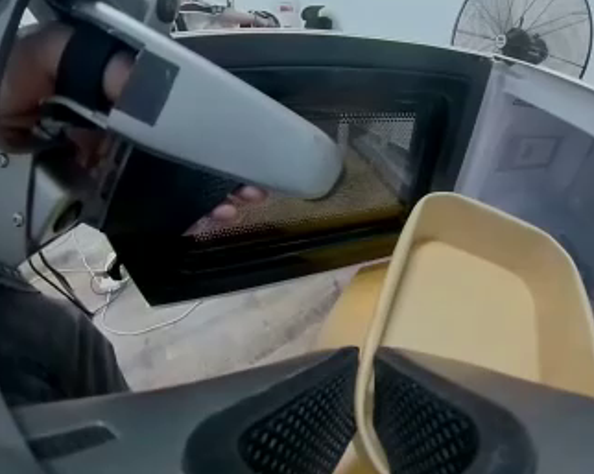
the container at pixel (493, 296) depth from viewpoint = 14.3 cm.
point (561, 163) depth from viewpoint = 28.7 cm.
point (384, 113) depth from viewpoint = 22.5 cm.
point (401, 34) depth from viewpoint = 162.0 cm.
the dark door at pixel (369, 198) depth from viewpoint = 29.5 cm.
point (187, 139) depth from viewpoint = 8.0 cm.
